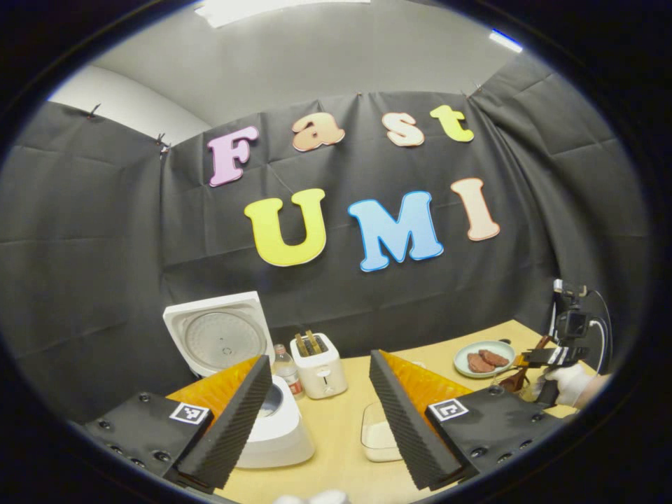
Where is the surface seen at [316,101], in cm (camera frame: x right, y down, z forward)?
(-8.3, -95.1, 97.0)

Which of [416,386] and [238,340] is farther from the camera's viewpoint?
[238,340]

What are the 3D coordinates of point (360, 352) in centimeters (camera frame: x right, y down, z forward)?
(12.2, 51.8, 92.2)

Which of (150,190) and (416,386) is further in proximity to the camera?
(150,190)

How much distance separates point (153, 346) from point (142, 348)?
70 mm

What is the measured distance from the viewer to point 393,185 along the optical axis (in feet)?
3.017

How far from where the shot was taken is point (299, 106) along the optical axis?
97.7 centimetres

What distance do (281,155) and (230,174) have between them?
0.925ft

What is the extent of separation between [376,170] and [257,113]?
802 millimetres

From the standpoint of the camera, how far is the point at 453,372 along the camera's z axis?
1.744ft

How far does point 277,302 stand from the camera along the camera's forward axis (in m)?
0.928

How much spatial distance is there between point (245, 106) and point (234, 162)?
6.729ft

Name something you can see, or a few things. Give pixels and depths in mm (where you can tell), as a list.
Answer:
- small bottle (287, 369): 581 mm
- white toaster (320, 364): 559 mm
- white rice cooker (282, 427)

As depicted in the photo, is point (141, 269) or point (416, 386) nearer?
point (416, 386)

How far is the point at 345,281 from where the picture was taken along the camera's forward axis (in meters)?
0.926

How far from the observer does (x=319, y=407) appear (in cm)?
51.0

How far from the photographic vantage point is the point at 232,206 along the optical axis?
948 mm

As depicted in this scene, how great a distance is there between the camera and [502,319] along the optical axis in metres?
0.855
